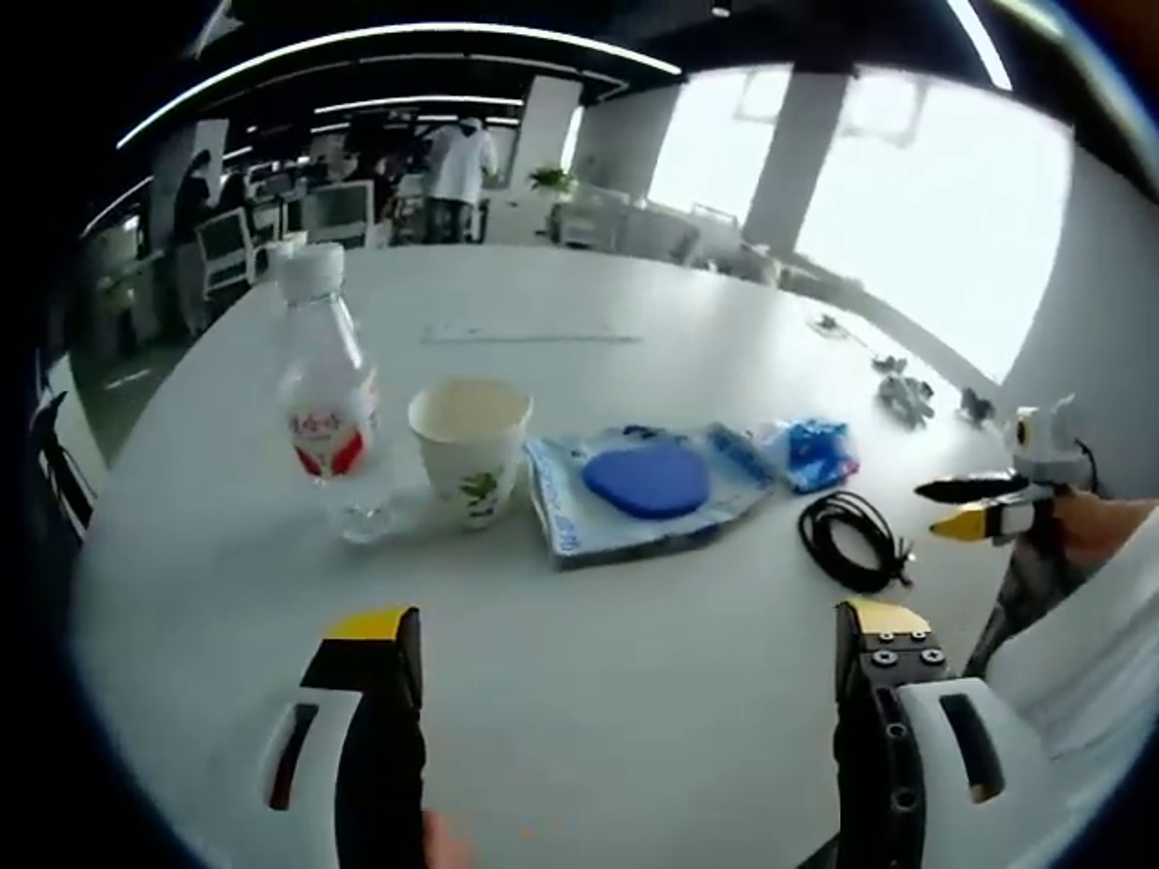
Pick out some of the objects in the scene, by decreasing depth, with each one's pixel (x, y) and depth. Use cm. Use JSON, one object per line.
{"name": "green potted plant", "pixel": [556, 181], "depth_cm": 286.4}
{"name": "white chair", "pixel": [589, 223], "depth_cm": 256.3}
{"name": "white chair", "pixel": [343, 212], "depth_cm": 145.8}
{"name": "blue white plastic packet", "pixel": [812, 455], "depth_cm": 38.3}
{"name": "black coiled cable", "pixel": [815, 522], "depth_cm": 30.7}
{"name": "blue oval object", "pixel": [669, 480], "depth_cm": 30.5}
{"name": "blue white plastic packet", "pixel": [580, 529], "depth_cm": 25.2}
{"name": "white paper cup", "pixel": [469, 433], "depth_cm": 24.7}
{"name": "clear plastic bottle", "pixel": [328, 386], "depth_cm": 14.1}

